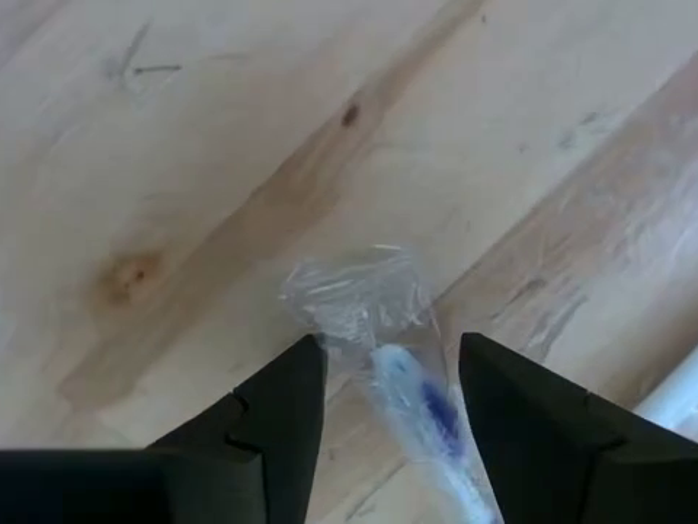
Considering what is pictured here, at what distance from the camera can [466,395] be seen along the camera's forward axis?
10.1cm

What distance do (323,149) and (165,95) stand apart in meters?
0.031

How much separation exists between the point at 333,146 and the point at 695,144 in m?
0.088

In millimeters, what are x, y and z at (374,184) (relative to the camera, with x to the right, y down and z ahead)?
(5, -16, 99)

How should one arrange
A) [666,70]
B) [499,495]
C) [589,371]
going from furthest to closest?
1. [589,371]
2. [666,70]
3. [499,495]

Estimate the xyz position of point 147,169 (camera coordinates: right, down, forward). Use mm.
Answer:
(-38, -18, 90)

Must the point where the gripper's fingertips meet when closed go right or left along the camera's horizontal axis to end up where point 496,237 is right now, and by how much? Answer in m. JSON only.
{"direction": "right", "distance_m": 0.025}

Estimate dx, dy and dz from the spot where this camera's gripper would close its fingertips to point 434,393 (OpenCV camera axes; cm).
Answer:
(1.2, 1.3, 0.8)

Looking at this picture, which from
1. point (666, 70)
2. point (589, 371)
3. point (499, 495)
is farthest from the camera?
point (589, 371)

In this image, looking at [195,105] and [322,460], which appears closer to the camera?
[195,105]

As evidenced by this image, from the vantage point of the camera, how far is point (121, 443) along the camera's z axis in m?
0.104

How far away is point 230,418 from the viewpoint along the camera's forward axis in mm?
66

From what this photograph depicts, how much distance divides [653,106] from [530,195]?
0.035 metres

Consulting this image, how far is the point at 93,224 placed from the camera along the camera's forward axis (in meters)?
0.090

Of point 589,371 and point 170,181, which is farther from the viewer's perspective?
point 589,371

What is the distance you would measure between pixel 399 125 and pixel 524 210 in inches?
1.41

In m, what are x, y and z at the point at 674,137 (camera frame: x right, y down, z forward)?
(0.077, -0.029, 0.111)

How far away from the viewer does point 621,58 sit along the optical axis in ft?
0.337

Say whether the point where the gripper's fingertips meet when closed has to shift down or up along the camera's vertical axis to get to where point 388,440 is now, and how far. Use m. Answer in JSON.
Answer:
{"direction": "down", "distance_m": 0.025}

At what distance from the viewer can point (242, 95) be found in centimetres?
8.9

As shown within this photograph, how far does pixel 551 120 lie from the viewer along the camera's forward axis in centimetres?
10.3

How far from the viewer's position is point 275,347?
0.105 metres

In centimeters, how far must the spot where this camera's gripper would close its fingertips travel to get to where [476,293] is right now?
2.5

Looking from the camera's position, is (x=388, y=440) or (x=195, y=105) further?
(x=388, y=440)

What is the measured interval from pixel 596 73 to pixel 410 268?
5.9cm

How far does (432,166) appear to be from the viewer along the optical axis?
0.331 ft

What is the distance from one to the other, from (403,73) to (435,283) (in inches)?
1.80
